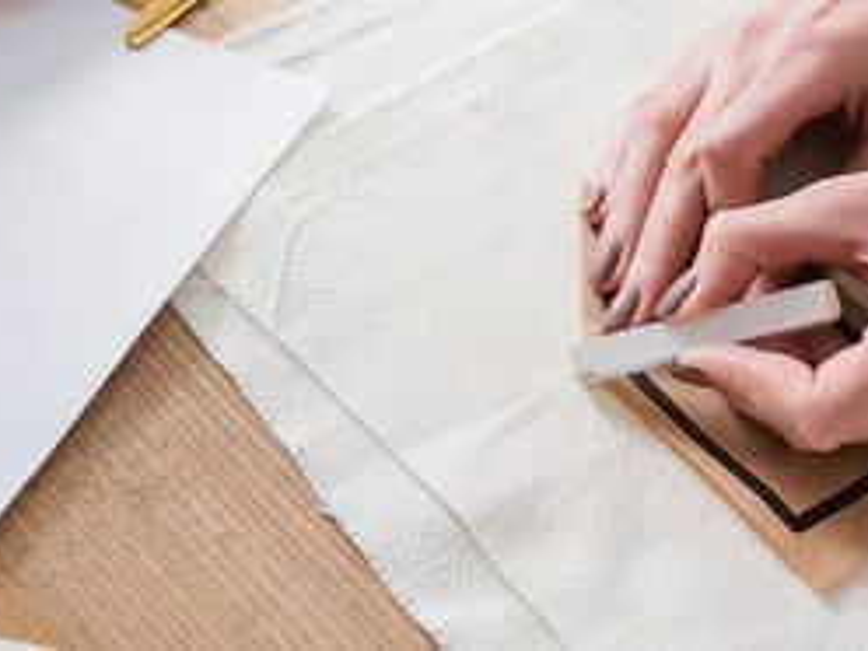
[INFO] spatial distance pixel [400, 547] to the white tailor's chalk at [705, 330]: 11.4 cm
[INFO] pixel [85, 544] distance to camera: 65.5 cm
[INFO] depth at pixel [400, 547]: 65.6 cm
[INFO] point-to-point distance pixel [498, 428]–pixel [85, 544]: 13.0 cm
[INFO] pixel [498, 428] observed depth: 67.9 cm
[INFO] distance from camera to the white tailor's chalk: 66.9 cm
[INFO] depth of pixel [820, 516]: 66.0 cm
